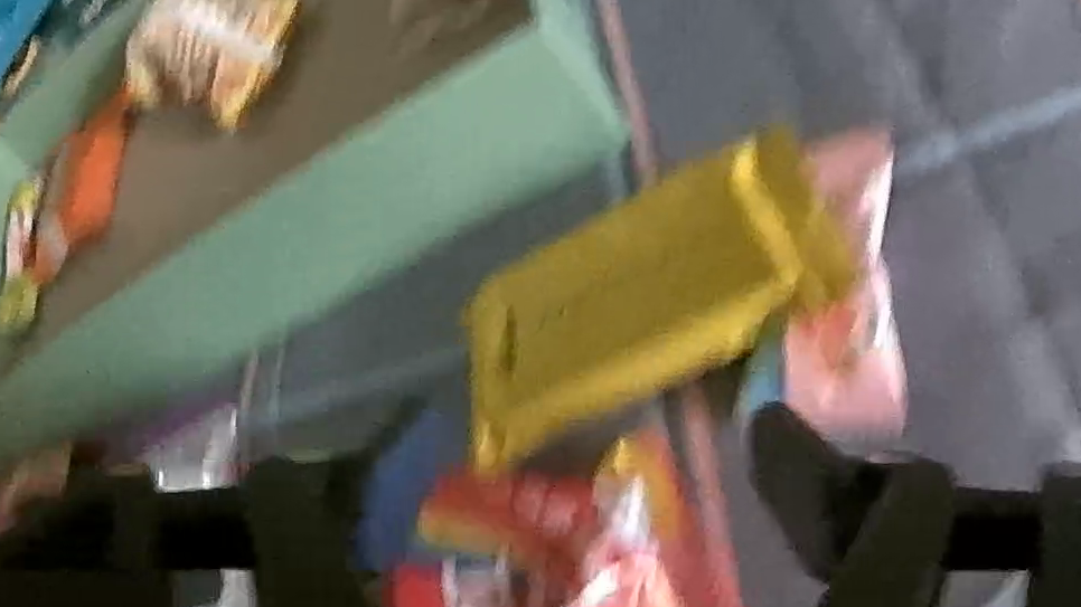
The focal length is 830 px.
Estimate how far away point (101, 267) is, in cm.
37.9
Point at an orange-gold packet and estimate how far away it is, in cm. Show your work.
Pixel: (663, 288)
Endpoints: (473, 382), (821, 206)
Size in pixels = sqrt((821 - 473)^2 + (382 - 206)^2) = 390 px
Real size ≈ 10.0 cm
Depth = focal length * real size / size in pixels = 830 * 10.0 / 390 = 21.3 cm
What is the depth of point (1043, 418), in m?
0.16
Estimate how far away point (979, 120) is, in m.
0.21
